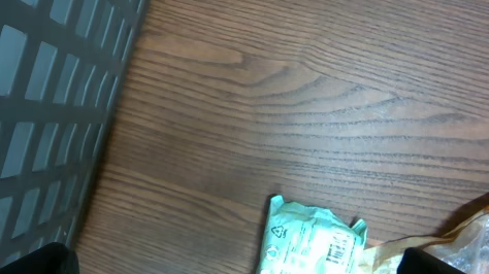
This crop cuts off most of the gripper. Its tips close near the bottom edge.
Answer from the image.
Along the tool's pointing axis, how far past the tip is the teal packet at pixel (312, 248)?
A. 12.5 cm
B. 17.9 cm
A. 12.5 cm
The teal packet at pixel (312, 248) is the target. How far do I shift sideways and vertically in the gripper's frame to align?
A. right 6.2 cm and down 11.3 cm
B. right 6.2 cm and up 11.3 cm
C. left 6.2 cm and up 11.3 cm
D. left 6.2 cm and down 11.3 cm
A. right 6.2 cm and down 11.3 cm
